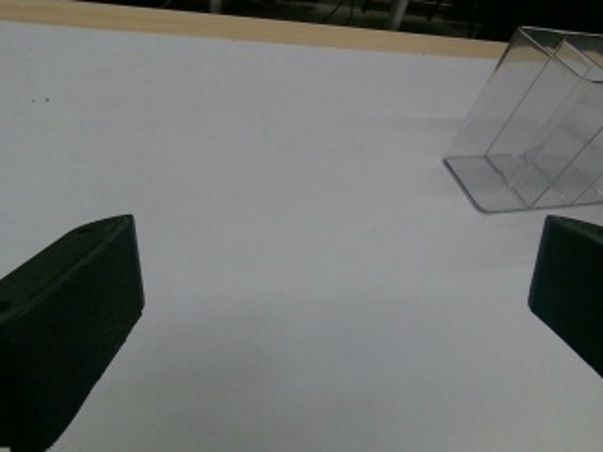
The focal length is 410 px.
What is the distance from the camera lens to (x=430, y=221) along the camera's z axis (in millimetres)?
264

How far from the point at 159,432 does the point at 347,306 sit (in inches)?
4.02

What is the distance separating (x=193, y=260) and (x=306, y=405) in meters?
0.09

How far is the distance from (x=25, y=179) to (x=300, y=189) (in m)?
0.15

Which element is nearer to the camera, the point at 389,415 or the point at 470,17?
the point at 389,415

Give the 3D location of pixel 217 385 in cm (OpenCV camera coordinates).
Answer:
(-3.5, 6.7, 17.2)

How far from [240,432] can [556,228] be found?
0.14 metres

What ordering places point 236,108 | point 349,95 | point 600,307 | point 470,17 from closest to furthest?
point 600,307 < point 236,108 < point 349,95 < point 470,17

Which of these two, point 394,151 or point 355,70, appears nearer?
point 394,151

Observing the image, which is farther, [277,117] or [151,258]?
[277,117]

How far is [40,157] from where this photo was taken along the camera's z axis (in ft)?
0.77

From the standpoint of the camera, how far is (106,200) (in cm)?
22.4

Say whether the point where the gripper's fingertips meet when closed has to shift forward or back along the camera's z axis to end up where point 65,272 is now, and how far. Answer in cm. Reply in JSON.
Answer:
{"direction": "back", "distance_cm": 4.9}

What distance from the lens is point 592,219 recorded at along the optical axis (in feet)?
0.99

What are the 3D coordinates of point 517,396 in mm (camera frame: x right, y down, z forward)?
(105, 83, 195)

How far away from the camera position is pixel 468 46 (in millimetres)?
524

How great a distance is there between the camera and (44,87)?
0.904 feet

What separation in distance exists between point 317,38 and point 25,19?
27.5 centimetres

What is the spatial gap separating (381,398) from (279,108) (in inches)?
8.69

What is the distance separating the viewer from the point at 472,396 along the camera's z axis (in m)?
0.19

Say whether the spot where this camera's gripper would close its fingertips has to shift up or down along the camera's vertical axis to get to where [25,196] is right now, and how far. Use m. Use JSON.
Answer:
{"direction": "up", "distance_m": 0.023}

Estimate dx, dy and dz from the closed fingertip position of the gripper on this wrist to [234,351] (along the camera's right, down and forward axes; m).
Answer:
(-0.041, 0.048, 0.069)

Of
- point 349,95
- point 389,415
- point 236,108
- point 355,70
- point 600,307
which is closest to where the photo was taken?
point 600,307

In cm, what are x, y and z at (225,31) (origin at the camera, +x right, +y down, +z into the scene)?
(-7.7, -19.7, 41.3)

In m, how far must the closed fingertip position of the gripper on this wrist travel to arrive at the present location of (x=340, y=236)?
0.13

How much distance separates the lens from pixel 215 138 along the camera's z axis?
0.28 metres

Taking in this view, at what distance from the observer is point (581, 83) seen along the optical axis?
20.4cm
